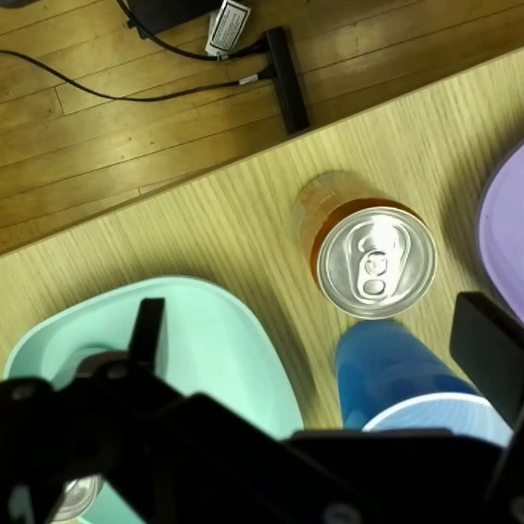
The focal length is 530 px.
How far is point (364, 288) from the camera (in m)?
0.24
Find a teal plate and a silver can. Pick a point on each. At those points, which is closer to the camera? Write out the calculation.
Teal plate: at (220, 361), depth ≈ 37.4 cm
Silver can: at (378, 260), depth ≈ 23.9 cm
Comparison: 23.9 < 37.4
Closer to the camera: silver can
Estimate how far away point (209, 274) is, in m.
0.36
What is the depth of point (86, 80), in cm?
101.1
